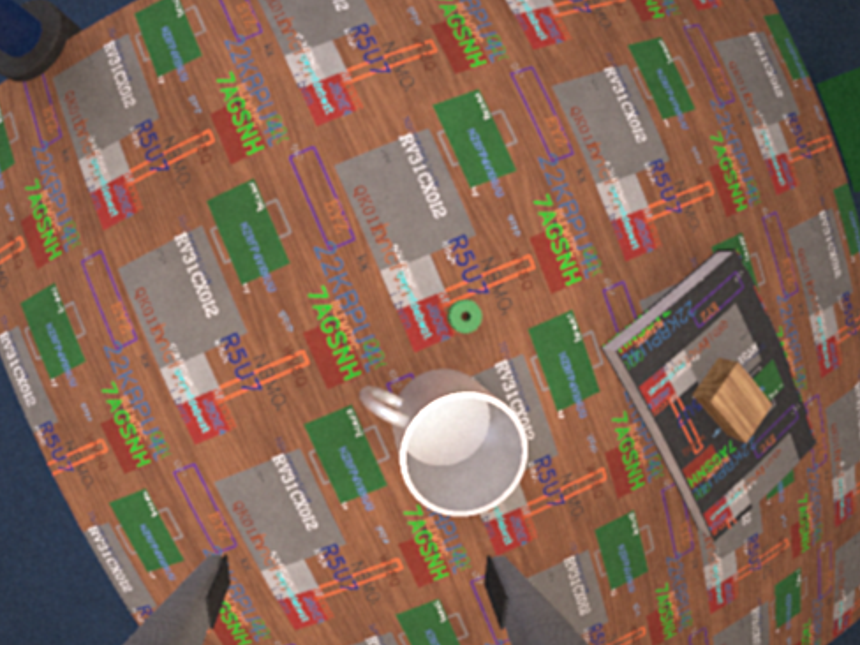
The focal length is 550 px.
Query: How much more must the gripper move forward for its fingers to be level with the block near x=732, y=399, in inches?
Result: About 10.4 inches along the axis.
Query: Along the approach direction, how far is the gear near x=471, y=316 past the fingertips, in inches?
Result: Around 12.5 inches to go.
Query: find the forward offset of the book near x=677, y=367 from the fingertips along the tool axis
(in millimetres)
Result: Approx. 296 millimetres.
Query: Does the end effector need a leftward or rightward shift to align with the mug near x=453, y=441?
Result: Confirmed: right.
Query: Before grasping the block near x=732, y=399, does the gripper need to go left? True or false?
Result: False.
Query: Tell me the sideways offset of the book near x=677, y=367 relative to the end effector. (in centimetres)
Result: Just about 29.2 centimetres to the right.
